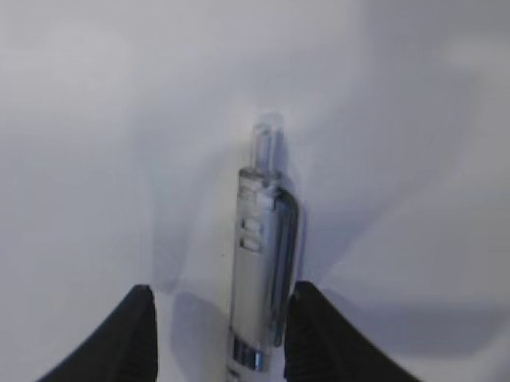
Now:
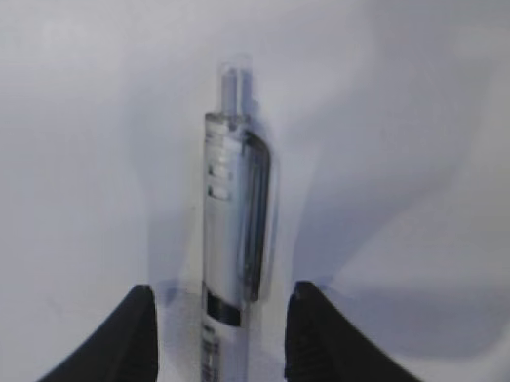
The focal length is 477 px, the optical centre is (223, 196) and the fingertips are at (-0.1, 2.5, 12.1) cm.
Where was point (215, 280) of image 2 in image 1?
[241, 325]
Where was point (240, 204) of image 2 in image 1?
[269, 255]
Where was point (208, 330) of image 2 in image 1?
[233, 374]
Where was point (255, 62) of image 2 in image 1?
[285, 120]
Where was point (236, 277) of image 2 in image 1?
[262, 323]
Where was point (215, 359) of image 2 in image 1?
out of view
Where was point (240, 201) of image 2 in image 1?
[269, 252]
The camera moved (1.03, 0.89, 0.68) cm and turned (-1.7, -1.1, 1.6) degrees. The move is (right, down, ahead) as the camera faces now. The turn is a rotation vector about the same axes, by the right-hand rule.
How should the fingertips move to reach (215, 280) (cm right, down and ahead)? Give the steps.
Same point in image 1: (241, 325)
Lens distortion: small
Corrected for the turn = (241, 325) rotated by (1.7, 1.1, -1.6) degrees = (253, 309)
Disparity in x = 253 - 215 = 38 px
Pixels from centre = 253 - 223 = 30 px
Depth = (focal length × move right - pixels from centre × move ahead) / disparity = (477 × 1.03 - 30 × 0.68) / 38 = (491.31 - 20.4) / 38 = 470.91 / 38 = 12.4 cm
Right of the camera = (x - centre x) × depth / focal length = (215 - 223) × 12.4 / 477 = -0.2 cm
Down from the camera = (y - centre y) × depth / focal length = (280 - 196) × 12.4 / 477 = 2.2 cm
From the fingertips = (right, down, depth) - fingertips = (-0.2, 2.2, 12.4) - (-0.1, 2.5, 12.1) = (-0.1, -0.3, 0.3) cm
Between the fingers? yes
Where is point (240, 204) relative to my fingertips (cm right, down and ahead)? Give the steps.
Same point in image 1: (269, 255)
Lens distortion: small
Corrected for the turn = (269, 255) rotated by (1.7, 1.1, -1.6) degrees = (280, 239)
Disparity in x = 280 - 240 = 40 px
Pixels from centre = 280 - 223 = 57 px
Depth = (focal length × move right - pixels from centre × move ahead) / disparity = (477 × 1.03 - 57 × 0.68) / 40 = (491.31 - 38.76) / 40 = 452.55 / 40 = 11.3 cm
Right of the camera = (x - centre x) × depth / focal length = (240 - 223) × 11.3 / 477 = 0.4 cm
Down from the camera = (y - centre y) × depth / focal length = (204 - 196) × 11.3 / 477 = 0.2 cm
From the fingertips = (right, down, depth) - fingertips = (0.4, 0.2, 11.3) - (-0.1, 2.5, 12.1) = (0.5, -2.3, -0.8) cm
Between the fingers? no
